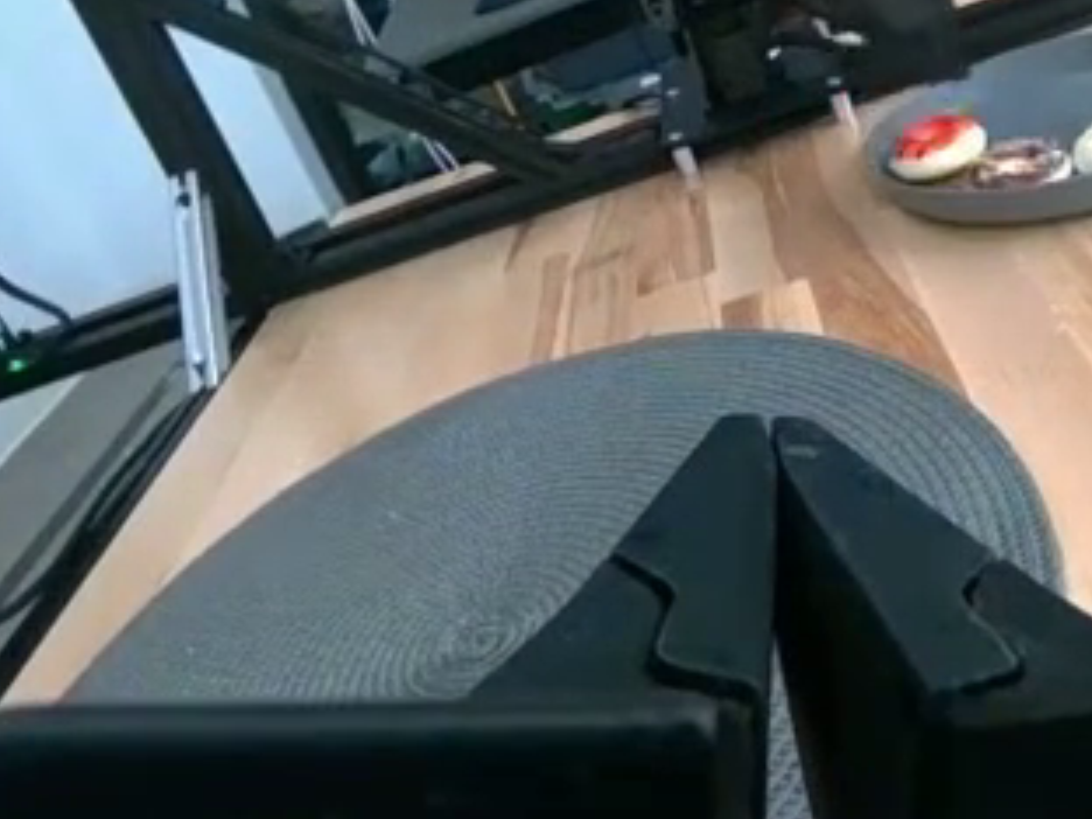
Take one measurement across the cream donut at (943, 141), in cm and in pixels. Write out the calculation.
Physical size ≈ 4.7 cm
Opposite edges: (897, 147), (985, 147)
Size in pixels = 985 − 897 = 88 px
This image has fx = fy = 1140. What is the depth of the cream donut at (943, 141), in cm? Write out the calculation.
Depth = focal length × physical size / size in pixels = 1140 × 4.7 / 88 = 60.9 cm
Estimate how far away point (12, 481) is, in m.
2.936
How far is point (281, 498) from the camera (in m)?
0.515
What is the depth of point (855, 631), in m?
0.072
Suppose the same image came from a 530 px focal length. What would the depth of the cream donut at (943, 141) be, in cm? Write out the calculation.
Depth = focal length × physical size / size in pixels = 530 × 4.7 / 88 = 28.3 cm
